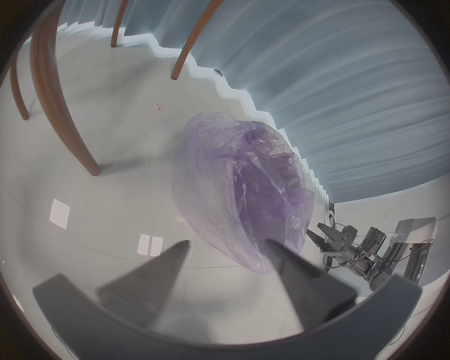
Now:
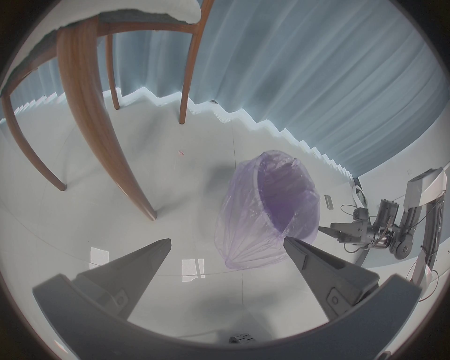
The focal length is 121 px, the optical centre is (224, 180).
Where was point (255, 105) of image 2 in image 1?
[261, 91]
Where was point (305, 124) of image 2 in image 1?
[305, 132]
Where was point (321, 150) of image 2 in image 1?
[310, 165]
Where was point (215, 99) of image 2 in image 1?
[222, 70]
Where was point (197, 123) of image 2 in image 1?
[191, 85]
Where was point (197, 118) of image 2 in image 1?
[194, 81]
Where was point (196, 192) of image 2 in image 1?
[158, 156]
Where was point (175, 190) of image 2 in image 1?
[133, 146]
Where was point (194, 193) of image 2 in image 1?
[156, 157]
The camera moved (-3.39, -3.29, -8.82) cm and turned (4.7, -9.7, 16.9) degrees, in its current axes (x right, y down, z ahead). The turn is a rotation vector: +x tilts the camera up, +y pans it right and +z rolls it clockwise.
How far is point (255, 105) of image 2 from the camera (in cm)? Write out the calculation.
Match in image 1: (261, 91)
Lens distortion: too large to triangulate
Depth ≈ 64.5 cm
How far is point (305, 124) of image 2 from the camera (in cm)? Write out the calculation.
Match in image 1: (305, 132)
Lens distortion: too large to triangulate
Depth ≈ 73.7 cm
